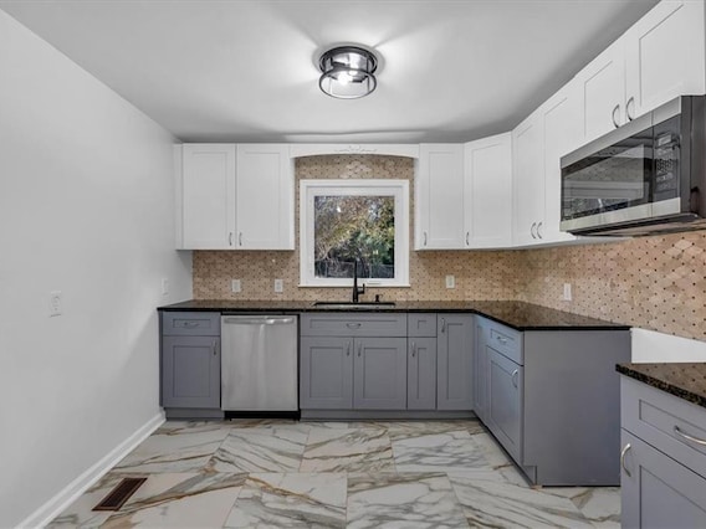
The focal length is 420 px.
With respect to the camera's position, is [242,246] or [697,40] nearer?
[697,40]

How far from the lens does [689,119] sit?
135 centimetres

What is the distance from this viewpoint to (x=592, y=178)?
189cm

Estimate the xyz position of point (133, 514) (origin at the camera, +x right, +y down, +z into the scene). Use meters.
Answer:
(-1.08, 1.24, 2.08)

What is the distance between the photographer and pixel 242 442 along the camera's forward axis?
287 centimetres

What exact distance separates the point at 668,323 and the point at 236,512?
2326mm

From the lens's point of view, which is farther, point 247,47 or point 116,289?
point 116,289

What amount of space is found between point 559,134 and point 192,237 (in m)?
2.82

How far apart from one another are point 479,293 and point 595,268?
1.22m

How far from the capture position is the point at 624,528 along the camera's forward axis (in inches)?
56.7

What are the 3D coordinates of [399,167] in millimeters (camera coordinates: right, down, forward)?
(428, -891, 3798)

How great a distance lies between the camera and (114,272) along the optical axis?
103 inches

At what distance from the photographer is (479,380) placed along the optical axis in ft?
10.0

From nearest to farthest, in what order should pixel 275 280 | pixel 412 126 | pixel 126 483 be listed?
pixel 126 483 < pixel 412 126 < pixel 275 280

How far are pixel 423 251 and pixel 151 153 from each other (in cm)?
234

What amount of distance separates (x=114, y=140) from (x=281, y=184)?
1259 mm

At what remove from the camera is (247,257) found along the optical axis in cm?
380

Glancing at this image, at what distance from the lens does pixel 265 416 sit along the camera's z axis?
3.30 m

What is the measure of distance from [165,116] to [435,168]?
6.89 feet

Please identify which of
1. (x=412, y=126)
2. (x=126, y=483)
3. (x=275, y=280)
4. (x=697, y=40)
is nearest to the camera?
(x=697, y=40)

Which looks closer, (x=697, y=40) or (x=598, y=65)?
(x=697, y=40)

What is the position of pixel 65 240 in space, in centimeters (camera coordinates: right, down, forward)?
(-148, -12, 217)

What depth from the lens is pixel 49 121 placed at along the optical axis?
6.75 ft
